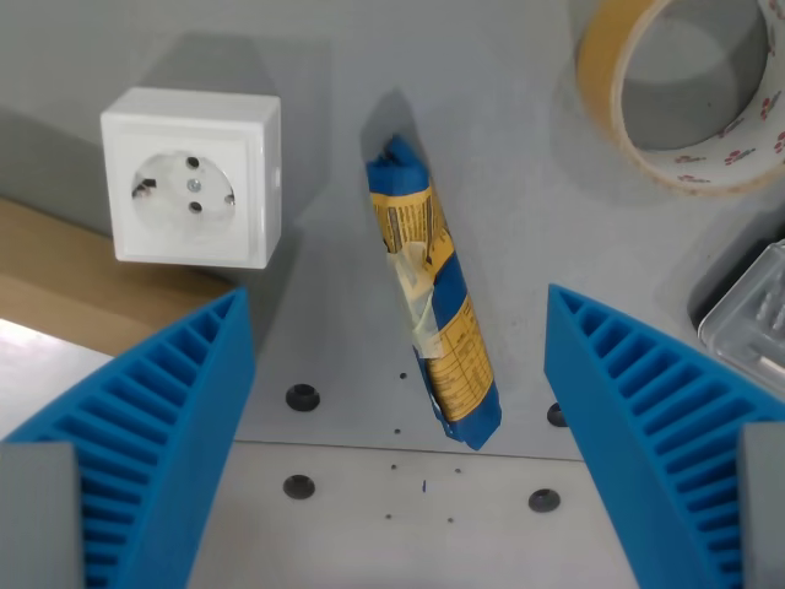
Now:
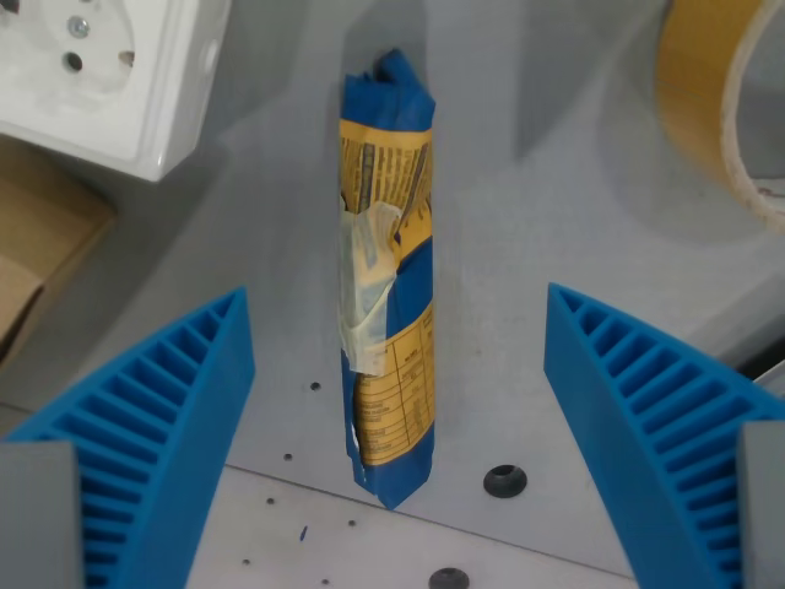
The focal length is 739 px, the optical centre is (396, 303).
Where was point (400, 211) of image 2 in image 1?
[424, 243]
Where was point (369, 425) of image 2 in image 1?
[444, 393]
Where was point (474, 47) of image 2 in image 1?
[448, 117]
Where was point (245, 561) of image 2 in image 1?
[388, 516]
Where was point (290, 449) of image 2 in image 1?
[397, 425]
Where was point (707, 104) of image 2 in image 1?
[608, 122]
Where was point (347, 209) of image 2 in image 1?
[389, 251]
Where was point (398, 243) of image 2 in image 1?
[430, 264]
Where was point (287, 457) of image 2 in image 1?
[397, 431]
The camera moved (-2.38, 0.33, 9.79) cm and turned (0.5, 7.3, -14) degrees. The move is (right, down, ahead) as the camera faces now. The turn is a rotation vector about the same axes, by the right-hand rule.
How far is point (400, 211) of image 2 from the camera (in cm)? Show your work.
Match in image 1: (424, 243)
Lens distortion: small
With the camera's turn undone = (424, 243) rotated by (-0.5, -7.3, 14) degrees = (344, 246)
Shift in x = 344 - 400 = -56 px
Pixels from centre = 344 - 396 = -52 px
Depth = (focal length × move right - pixels from centre × move ahead) / shift = (739 × (-2.38) - (-52) × 9.79) / (-56) = (-1758.82 - (-509.08)) / (-56) = -1249.74 / (-56) = 22.3 cm
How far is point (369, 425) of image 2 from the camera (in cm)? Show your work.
Match in image 1: (444, 393)
Lens distortion: small
With the camera's turn undone = (444, 393) rotated by (-0.5, -7.3, 14) degrees = (327, 397)
Shift in x = 327 - 369 = -42 px
Pixels from centre = 327 - 396 = -69 px
Depth = (focal length × move right - pixels from centre × move ahead) / shift = (739 × (-2.38) - (-69) × 9.79) / (-42) = (-1758.82 - (-675.51)) / (-42) = -1083.31 / (-42) = 25.8 cm
